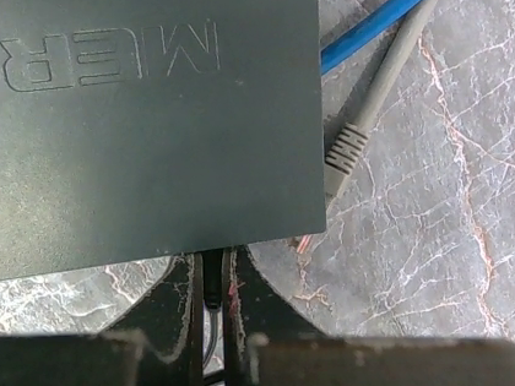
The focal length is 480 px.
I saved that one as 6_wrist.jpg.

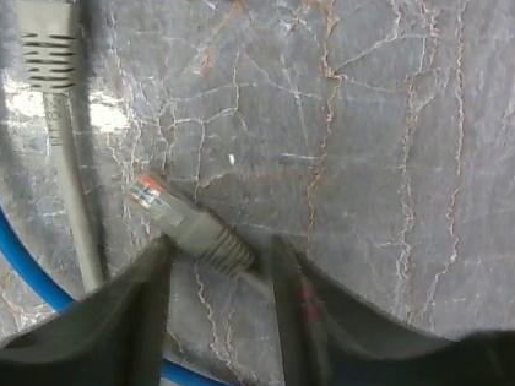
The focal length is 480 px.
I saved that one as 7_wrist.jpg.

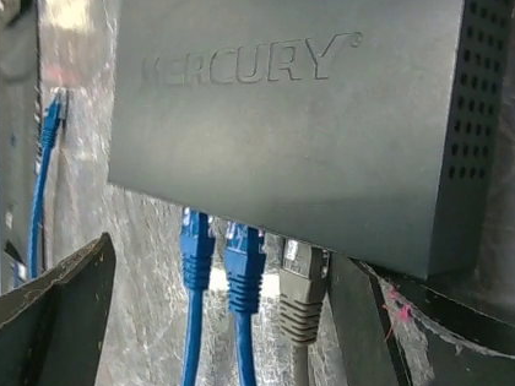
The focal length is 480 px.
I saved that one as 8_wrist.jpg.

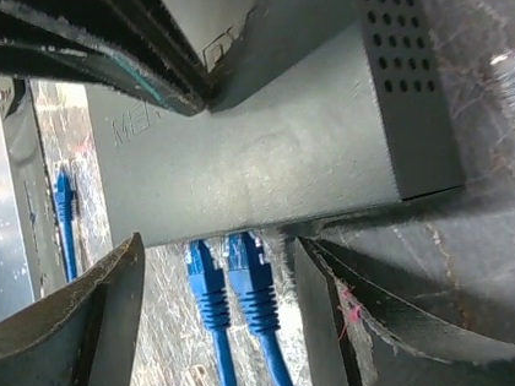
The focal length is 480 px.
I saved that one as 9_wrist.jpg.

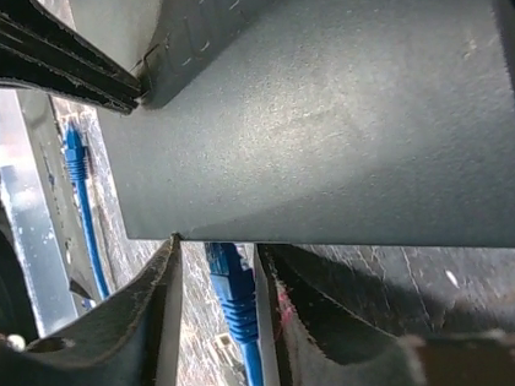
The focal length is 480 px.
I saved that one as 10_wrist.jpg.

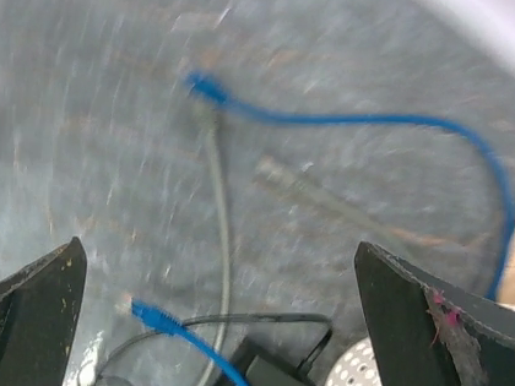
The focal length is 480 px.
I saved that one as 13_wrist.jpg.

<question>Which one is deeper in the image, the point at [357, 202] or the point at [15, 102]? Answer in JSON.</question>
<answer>{"value": "point at [357, 202]"}</answer>
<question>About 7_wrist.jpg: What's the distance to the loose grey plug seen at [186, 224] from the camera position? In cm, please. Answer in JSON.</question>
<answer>{"value_cm": 14.2}</answer>
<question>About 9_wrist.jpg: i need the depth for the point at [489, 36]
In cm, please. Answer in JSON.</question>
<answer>{"value_cm": 10.2}</answer>
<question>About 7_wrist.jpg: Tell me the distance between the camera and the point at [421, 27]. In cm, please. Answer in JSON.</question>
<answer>{"value_cm": 13.7}</answer>
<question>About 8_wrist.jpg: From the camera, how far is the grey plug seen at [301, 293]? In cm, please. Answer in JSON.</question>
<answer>{"value_cm": 14.4}</answer>
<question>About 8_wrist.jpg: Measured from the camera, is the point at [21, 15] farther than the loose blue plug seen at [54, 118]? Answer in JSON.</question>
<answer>{"value": true}</answer>
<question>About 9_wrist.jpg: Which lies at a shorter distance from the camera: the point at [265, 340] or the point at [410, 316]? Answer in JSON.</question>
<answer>{"value": "point at [410, 316]"}</answer>
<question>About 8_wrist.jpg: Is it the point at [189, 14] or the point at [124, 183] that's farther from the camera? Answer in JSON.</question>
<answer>{"value": "point at [124, 183]"}</answer>
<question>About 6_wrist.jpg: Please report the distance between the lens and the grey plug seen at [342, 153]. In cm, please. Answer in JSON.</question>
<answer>{"value_cm": 15.7}</answer>
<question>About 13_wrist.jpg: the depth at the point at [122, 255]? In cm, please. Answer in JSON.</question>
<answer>{"value_cm": 33.8}</answer>
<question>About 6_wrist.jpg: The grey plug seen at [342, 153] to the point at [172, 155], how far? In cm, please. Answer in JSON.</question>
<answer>{"value_cm": 6.4}</answer>
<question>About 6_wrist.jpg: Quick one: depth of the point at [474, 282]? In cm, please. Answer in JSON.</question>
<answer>{"value_cm": 18.9}</answer>
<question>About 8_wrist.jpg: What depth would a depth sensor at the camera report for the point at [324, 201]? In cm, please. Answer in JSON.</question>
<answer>{"value_cm": 12.7}</answer>
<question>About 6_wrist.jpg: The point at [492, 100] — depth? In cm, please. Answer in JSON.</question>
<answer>{"value_cm": 16.5}</answer>
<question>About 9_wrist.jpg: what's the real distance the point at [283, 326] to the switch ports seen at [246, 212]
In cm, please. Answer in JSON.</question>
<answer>{"value_cm": 5.5}</answer>
